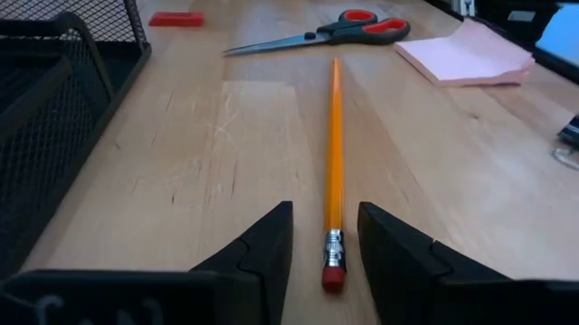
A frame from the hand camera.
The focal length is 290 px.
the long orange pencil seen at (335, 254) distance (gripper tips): 0.015 meters.
